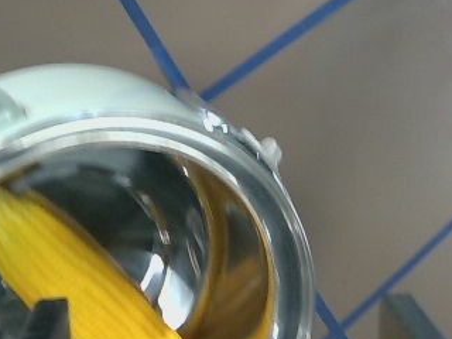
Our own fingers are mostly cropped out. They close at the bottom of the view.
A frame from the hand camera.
I need to know whether the corn is less than 9 cm from the hand's fingertips. Answer: No.
